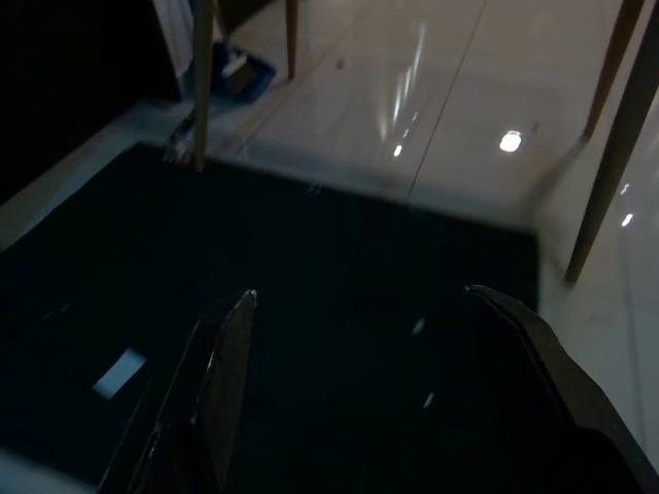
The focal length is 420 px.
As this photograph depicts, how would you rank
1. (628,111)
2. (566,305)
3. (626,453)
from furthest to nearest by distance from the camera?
(566,305) > (628,111) > (626,453)

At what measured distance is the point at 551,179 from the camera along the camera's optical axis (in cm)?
118.9

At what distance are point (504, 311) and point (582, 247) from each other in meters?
0.932

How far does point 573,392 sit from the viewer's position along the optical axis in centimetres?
6.9

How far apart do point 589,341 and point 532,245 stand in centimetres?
25.8

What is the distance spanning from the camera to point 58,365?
0.840 metres

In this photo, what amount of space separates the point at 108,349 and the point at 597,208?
1.028 meters

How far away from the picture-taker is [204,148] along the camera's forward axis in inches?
47.53

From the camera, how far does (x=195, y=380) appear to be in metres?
0.078

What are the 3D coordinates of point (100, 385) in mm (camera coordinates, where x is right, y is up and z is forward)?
(-452, -279, 811)

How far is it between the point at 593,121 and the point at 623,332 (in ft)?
2.335

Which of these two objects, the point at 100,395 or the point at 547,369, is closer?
the point at 547,369

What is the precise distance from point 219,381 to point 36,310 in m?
1.061

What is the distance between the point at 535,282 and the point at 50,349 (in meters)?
1.059

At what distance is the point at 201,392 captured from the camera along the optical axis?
3.00 inches

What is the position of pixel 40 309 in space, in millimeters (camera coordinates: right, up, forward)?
(-646, -148, 922)

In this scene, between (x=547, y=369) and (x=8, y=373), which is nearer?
(x=547, y=369)

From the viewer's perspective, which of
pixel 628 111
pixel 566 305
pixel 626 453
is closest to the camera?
pixel 626 453

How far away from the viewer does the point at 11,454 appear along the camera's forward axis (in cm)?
75.4

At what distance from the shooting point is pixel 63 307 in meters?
0.923

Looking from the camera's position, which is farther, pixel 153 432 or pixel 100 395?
pixel 100 395

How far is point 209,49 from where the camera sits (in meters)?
1.005

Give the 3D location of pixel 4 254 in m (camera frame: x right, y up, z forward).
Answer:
(-0.808, -0.030, 1.026)
